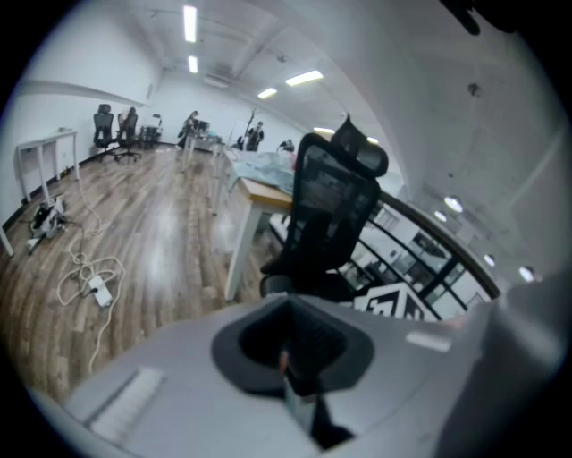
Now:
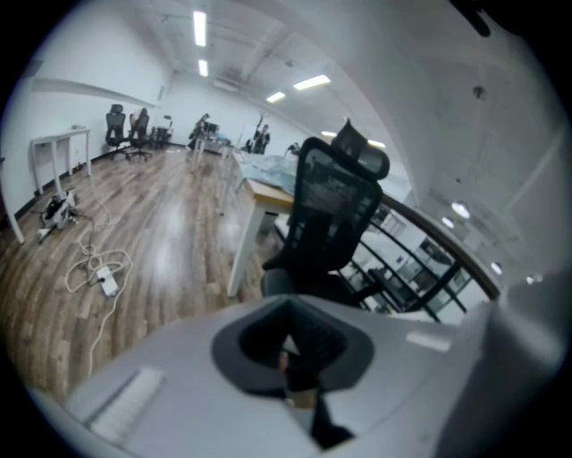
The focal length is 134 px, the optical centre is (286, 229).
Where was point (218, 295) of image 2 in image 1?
[215, 299]
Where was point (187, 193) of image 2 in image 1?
[178, 194]
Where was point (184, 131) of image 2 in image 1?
[173, 130]
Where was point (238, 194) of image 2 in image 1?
[231, 193]
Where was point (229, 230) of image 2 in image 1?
[223, 230]
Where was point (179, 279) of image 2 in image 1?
[173, 284]
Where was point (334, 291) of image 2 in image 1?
[334, 290]
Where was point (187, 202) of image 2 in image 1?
[178, 203]
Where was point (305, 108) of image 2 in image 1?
[297, 104]
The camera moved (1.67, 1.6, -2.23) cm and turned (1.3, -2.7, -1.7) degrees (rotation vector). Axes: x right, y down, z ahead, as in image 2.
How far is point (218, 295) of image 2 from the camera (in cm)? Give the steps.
Same point in image 1: (215, 299)
Lens distortion: too large to triangulate
Depth by eye ≈ 78.6 cm
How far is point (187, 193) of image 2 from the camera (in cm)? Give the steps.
Same point in image 1: (178, 194)
Lens distortion: too large to triangulate
Depth by eye ≈ 164.1 cm
